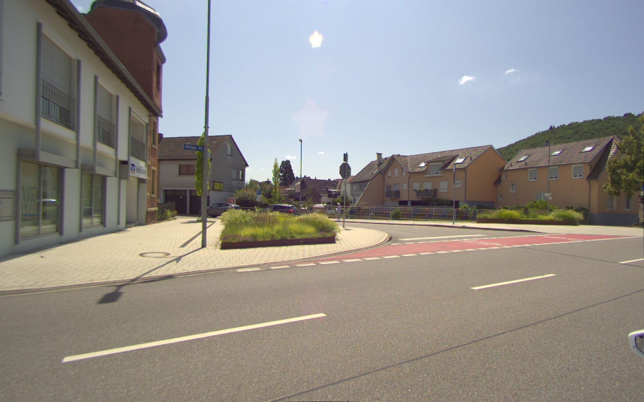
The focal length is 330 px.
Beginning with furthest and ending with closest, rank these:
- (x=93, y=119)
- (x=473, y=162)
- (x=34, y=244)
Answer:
(x=473, y=162) → (x=93, y=119) → (x=34, y=244)

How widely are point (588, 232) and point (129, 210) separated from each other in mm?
24722

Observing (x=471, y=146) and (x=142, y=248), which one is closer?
(x=142, y=248)

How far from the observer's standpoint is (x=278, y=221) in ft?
43.0

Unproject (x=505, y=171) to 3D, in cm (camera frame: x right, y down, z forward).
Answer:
(2506, -428, 4567)

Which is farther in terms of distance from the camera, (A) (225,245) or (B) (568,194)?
(B) (568,194)

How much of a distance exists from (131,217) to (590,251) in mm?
20346

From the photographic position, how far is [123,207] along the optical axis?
1766 centimetres

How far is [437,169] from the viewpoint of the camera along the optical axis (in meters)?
49.8

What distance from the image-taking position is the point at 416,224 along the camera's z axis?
21917 mm

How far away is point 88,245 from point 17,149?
2.84 metres

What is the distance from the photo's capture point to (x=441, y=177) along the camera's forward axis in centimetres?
4908

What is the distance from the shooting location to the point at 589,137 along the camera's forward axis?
3966 cm

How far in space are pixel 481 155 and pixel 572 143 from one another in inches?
411

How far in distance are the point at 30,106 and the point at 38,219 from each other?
3.03 meters

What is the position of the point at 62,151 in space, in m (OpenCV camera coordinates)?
(-8.01, -1.54, 10.09)

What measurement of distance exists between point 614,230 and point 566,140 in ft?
93.0

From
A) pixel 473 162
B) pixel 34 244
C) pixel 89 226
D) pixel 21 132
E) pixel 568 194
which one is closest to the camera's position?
pixel 21 132

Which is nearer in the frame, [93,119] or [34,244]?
[34,244]

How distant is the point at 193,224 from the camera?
18.6 metres

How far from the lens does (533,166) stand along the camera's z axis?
138ft

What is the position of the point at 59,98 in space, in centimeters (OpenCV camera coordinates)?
(-754, -287, 940)

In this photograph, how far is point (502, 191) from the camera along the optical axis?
4608 cm
